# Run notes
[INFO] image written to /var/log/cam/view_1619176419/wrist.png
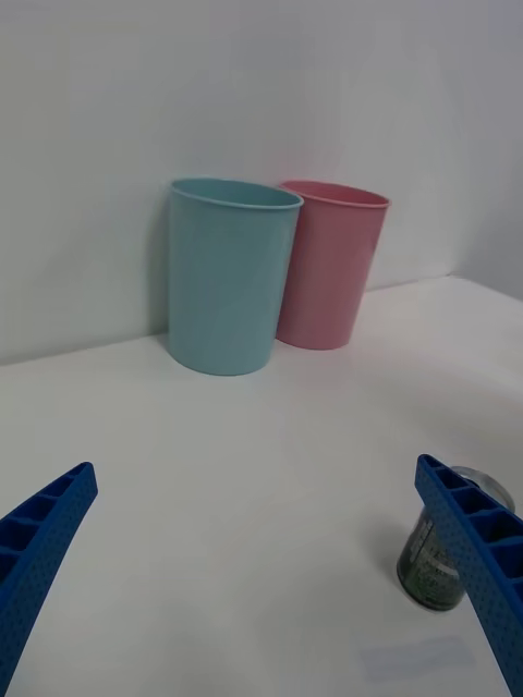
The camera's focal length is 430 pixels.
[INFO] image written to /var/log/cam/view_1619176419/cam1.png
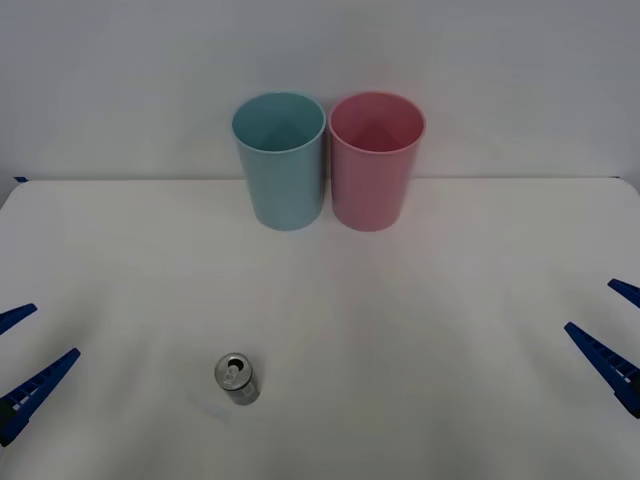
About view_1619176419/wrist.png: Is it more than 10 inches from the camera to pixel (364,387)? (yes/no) Yes.
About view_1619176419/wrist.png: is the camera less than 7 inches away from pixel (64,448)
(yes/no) No.
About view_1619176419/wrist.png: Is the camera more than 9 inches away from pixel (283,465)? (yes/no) Yes.
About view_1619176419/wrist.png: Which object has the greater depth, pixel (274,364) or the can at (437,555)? Pixel (274,364).
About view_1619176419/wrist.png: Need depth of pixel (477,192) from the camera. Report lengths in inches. Approx. 38.8 inches.
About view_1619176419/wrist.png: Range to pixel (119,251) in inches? Approx. 21.9 inches.
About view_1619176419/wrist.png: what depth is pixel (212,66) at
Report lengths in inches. Approx. 20.2 inches.
